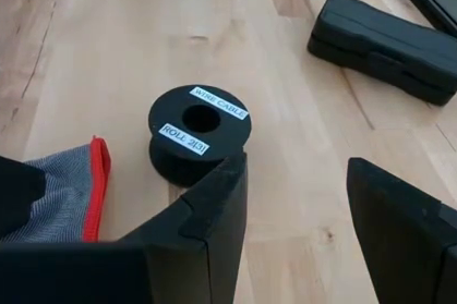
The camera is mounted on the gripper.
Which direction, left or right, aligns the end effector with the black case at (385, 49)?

right

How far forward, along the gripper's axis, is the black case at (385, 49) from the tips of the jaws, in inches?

9.7 inches

